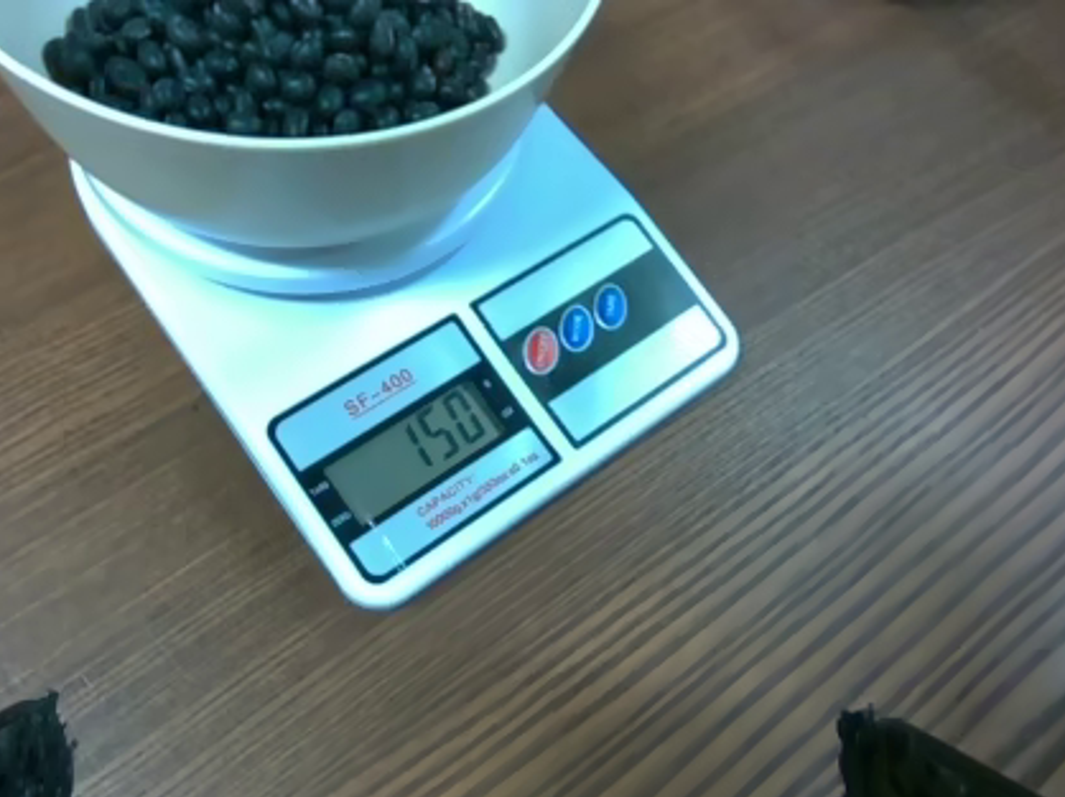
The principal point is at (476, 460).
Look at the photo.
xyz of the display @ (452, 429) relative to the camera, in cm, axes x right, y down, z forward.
-0.6, -0.9, 24.3
